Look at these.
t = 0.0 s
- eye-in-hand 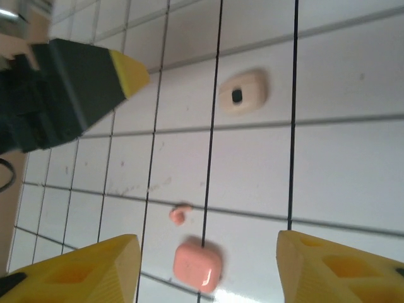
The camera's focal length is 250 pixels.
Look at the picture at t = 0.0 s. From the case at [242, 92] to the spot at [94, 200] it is 12.3 in.
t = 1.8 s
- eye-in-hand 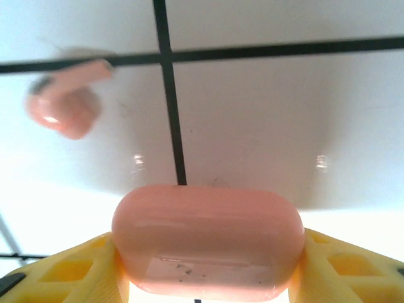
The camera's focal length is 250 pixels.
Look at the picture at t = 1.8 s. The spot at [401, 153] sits 3.4 in from the camera.
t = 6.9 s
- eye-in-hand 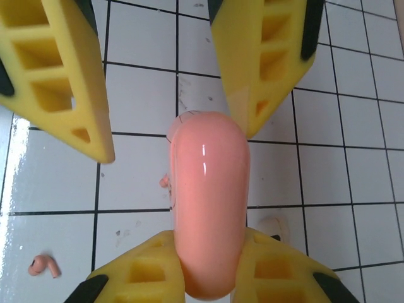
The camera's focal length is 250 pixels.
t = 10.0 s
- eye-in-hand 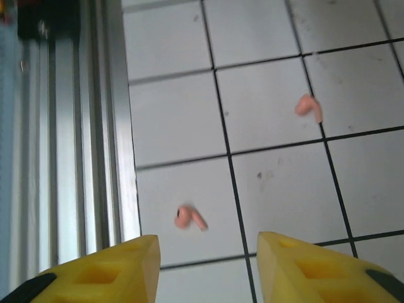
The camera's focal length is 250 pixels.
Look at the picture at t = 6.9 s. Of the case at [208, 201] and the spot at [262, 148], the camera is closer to the case at [208, 201].
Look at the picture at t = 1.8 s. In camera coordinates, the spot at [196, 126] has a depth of 3.6 in.
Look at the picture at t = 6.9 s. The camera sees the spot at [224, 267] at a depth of 2.7 in.
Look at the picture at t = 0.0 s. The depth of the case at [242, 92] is 10.9 in.
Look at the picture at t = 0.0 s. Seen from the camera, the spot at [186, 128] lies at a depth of 13.4 in.
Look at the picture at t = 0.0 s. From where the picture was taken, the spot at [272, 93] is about 11.1 in away.
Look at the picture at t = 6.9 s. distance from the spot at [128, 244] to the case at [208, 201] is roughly 10.8 in
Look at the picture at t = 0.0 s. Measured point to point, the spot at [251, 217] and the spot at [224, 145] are 3.5 in apart.
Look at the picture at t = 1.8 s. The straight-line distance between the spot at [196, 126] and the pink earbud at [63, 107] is 1.8 in.
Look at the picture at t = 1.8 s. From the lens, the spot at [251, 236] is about 2.8 in away.
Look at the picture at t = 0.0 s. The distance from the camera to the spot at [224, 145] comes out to 12.0 in.
